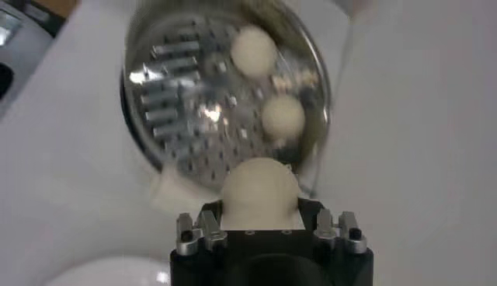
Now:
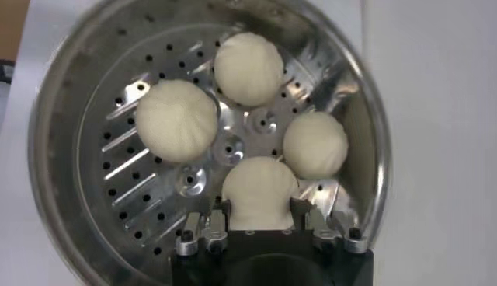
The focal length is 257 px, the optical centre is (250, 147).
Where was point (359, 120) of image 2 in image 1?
[315, 109]
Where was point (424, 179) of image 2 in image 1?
[350, 183]
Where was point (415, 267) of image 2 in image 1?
hidden
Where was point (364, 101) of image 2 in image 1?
[321, 98]
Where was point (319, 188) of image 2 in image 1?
[277, 147]
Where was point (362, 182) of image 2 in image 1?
[305, 147]
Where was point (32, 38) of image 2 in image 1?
out of view
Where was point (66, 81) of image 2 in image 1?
[152, 9]
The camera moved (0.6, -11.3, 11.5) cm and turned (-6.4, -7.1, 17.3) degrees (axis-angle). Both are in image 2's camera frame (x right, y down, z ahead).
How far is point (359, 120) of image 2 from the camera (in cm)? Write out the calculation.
Same point in image 1: (315, 109)
Lens distortion: small
With the camera's turn undone = (315, 109) rotated by (6.4, 7.1, -17.3) degrees = (332, 53)
Shift in y = 53 − 120 = -67 px
Pixels from centre = 53 − 147 = -94 px
Depth = (focal length × move down − pixels from centre × move ahead) ÷ shift = (257 × (-11.3) − (-94) × 11.5) ÷ (-67) = (-2904.1 − (-1081)) ÷ (-67) = -1823.1 ÷ (-67) = 27.2 cm
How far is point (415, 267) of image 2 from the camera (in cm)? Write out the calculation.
Same point in image 1: hidden, so can't triangulate
Depth ≈ 39.3 cm
